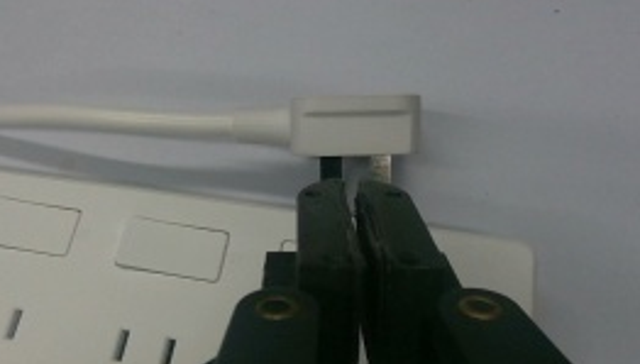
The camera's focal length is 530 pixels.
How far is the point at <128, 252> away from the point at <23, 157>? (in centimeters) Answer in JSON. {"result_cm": 7.5}
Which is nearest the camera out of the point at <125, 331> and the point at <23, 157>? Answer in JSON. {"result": "point at <125, 331>"}
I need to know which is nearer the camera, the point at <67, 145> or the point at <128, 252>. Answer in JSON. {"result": "point at <128, 252>"}
